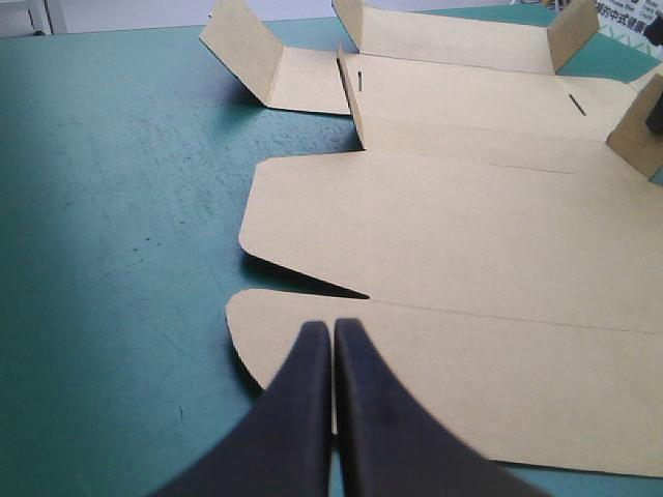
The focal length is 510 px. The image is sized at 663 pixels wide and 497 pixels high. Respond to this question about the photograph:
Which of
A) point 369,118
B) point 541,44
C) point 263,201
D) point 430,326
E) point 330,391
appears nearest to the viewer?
point 330,391

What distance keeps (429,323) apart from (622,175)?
0.311m

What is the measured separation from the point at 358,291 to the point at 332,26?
55.4 cm

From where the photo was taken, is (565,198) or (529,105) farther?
(529,105)

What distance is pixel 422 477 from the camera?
0.199 ft

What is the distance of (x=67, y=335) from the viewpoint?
0.318 metres

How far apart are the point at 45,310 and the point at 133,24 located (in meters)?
0.506

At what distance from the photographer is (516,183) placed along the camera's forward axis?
0.496 m

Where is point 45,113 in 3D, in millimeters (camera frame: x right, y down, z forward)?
(-280, -109, 514)

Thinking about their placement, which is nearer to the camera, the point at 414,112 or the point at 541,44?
the point at 414,112

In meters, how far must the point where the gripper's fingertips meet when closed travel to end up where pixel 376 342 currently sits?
0.219

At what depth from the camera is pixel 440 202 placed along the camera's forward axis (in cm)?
46.1

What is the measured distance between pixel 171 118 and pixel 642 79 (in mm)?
646

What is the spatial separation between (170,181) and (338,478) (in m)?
0.287

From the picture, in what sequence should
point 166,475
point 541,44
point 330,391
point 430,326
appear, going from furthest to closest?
point 541,44 > point 430,326 > point 166,475 > point 330,391

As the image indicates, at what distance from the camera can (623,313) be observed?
14.76 inches

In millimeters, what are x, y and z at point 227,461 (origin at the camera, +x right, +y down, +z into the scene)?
(-13, 31, 66)

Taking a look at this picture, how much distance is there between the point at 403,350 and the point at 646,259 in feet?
0.782

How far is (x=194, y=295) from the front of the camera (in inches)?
13.82

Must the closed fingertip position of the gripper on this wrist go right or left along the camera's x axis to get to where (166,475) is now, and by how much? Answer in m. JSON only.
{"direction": "left", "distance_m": 0.083}

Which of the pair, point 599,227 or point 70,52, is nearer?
point 599,227

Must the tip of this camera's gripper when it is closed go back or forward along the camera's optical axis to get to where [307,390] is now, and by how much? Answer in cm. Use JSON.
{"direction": "back", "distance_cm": 3.5}

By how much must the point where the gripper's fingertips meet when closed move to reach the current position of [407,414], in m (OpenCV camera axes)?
(0.010, -0.003, -0.043)

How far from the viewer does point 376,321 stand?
34.6cm

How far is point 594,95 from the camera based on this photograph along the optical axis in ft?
2.215

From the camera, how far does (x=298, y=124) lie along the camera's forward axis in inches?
21.62

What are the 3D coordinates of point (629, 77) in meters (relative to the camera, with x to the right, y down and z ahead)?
(0.432, -0.209, 0.740)
